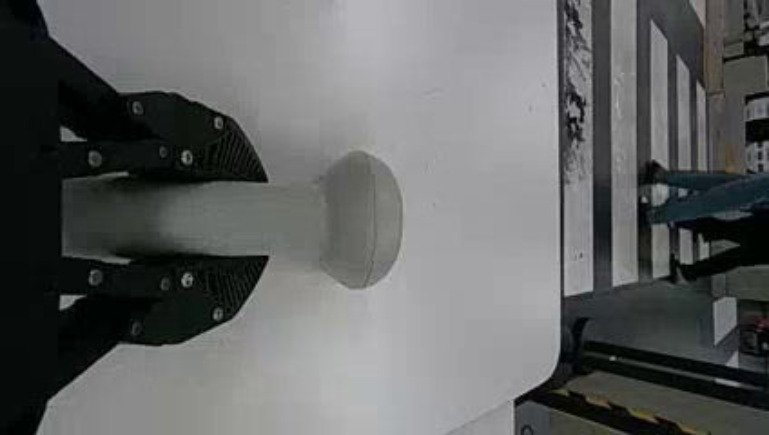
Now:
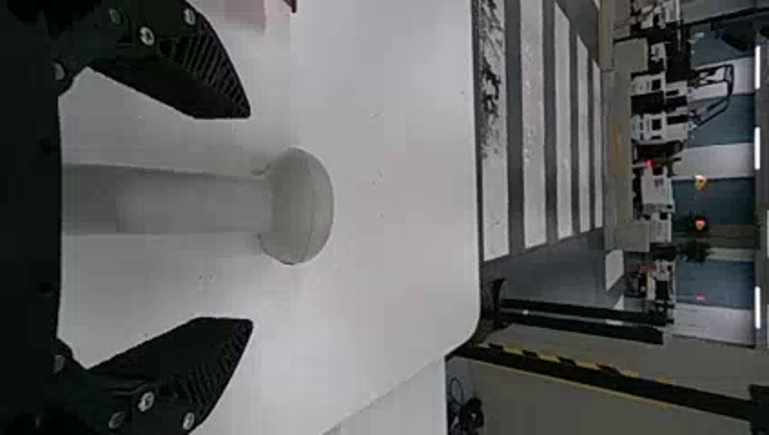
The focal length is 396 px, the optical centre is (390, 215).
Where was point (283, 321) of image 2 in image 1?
[310, 334]
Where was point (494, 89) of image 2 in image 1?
[578, 112]
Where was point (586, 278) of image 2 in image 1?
[689, 326]
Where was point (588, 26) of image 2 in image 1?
[690, 46]
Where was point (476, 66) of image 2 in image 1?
[560, 86]
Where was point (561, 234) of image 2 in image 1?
[656, 273]
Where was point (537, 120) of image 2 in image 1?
[629, 146]
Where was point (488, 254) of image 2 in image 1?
[569, 289]
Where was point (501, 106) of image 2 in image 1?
[587, 129]
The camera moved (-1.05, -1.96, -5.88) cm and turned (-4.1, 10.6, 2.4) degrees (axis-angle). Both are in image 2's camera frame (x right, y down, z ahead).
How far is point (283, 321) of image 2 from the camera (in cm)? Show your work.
In image 1: (310, 334)
Lens distortion: small
With the camera's turn undone = (310, 334) rotated by (4.1, -10.6, -2.4) degrees = (237, 314)
Parallax in x = 237 - 283 = -46 px
Pixels from centre = 237 - 390 = -153 px
Depth = (focal length · move right - pixels from centre · move ahead) / parallax = (396 · (-1.05) - (-153) · (-5.88)) / (-46) = (-415.8 - 899.64) / (-46) = -1315.44 / (-46) = 28.6 cm
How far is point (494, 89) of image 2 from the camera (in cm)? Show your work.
In image 1: (578, 112)
Lens distortion: small
With the camera's turn undone = (578, 112) rotated by (4.1, -10.6, -2.4) degrees = (493, 83)
Parallax in y = 83 - 89 = -6 px, too small to triangulate
Estimated depth ≈ 251.2 cm
